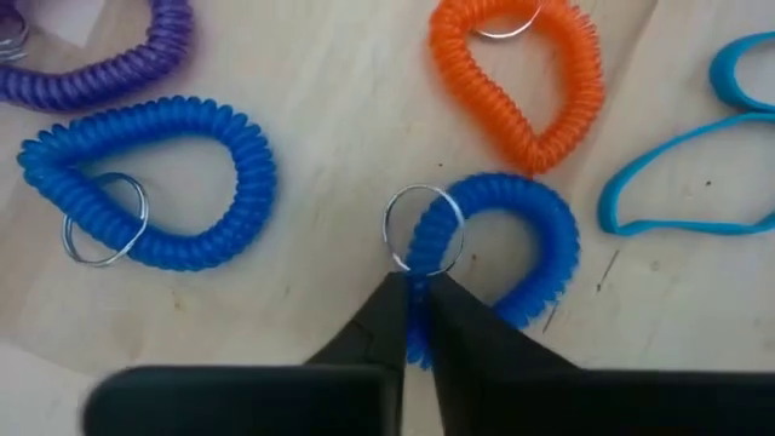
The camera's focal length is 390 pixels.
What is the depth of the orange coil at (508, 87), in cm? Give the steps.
Physical span ≈ 4.4 cm
Edges: (447, 87), (603, 87)
Apparent span = 603 - 447 = 156 px
Distance = focal length · physical span / apparent span = 390 · 4.4 / 156 = 11.0 cm
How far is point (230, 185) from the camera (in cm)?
10.4
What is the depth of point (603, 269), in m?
0.115
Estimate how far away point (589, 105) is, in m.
0.108
